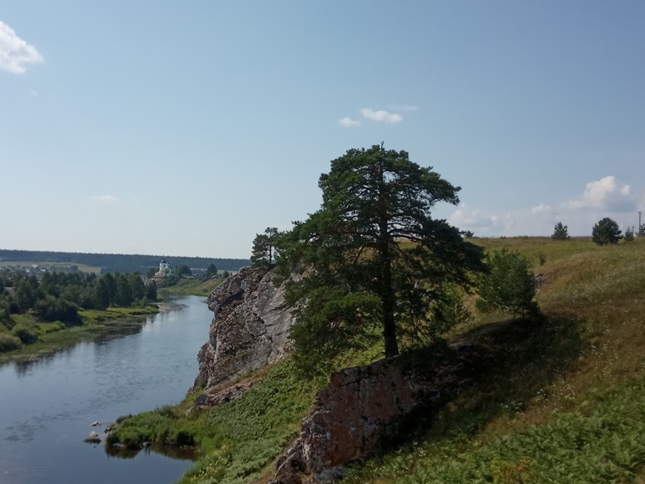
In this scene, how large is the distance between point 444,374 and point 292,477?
5.99 m

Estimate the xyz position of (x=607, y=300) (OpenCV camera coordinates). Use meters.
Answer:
(10.63, 2.21, 23.91)

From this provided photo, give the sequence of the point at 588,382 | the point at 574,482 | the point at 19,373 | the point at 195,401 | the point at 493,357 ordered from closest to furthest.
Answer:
1. the point at 574,482
2. the point at 588,382
3. the point at 493,357
4. the point at 195,401
5. the point at 19,373

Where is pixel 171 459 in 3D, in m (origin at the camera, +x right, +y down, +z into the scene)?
(-9.00, 12.90, 36.13)

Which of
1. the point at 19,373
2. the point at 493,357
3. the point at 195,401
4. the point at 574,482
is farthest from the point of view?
the point at 19,373

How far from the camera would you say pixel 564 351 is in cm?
1998

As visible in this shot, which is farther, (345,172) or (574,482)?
(345,172)

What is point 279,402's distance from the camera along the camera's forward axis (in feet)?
116

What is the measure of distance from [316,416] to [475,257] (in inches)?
304

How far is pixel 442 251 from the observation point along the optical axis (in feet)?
70.8

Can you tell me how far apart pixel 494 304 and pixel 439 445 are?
8.06m

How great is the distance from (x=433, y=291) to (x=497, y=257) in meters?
6.28

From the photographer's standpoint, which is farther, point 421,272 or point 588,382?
point 421,272

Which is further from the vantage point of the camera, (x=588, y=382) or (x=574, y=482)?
(x=588, y=382)

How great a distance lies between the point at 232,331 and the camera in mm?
50292

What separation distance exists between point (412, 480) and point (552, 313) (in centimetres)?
1123

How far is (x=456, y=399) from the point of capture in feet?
64.2

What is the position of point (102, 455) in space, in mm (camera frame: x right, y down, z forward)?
(-13480, 13096, 36934)

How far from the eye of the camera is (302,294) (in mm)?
21242

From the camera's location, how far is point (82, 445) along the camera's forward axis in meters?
39.0

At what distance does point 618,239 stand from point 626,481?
39.8 m

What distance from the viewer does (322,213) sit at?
21.0 meters

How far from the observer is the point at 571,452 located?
525 inches
